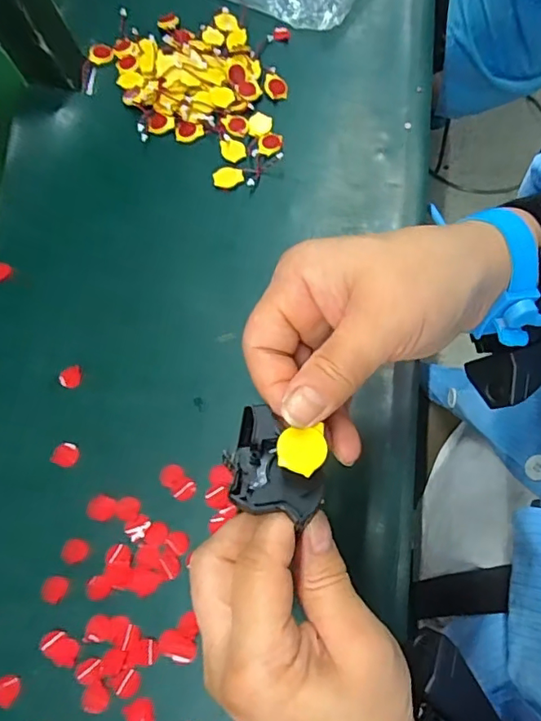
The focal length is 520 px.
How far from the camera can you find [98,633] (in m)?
0.352

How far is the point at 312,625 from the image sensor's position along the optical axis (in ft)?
0.673

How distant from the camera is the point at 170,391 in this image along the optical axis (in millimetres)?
409

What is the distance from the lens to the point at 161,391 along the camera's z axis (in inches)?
16.14

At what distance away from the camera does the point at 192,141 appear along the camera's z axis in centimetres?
49.5

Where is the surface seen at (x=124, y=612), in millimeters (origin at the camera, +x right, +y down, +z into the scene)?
(-89, 167, 354)

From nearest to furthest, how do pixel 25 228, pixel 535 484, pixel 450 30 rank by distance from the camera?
pixel 535 484, pixel 25 228, pixel 450 30

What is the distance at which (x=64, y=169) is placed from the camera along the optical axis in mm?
495

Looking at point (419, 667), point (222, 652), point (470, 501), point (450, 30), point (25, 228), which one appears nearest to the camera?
point (222, 652)

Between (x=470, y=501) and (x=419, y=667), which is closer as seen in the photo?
(x=419, y=667)

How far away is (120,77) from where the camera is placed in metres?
0.531

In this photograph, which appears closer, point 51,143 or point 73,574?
point 73,574

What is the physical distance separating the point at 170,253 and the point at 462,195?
1.102 metres

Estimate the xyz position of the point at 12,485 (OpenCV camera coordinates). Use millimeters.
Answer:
(-171, 90, 399)

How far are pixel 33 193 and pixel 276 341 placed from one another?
0.353 meters

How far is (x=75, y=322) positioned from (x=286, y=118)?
253 mm

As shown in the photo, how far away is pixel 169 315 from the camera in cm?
43.4

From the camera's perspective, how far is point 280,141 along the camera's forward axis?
1.561ft

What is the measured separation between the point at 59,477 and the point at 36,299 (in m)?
0.150

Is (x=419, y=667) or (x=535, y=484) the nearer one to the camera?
(x=419, y=667)

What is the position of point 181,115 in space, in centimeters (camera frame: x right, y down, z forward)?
(-6.8, -21.2, 49.7)

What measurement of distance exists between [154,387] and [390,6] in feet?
1.438

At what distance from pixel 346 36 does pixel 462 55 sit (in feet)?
1.743
